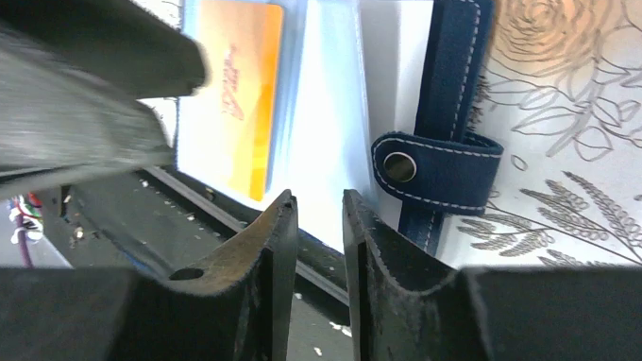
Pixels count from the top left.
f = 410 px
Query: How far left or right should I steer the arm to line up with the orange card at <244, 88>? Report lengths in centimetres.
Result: 3.4 cm left
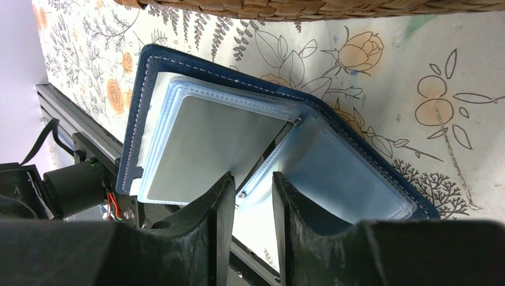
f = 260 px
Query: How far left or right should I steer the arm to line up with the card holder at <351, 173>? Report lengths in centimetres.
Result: 4.6 cm right
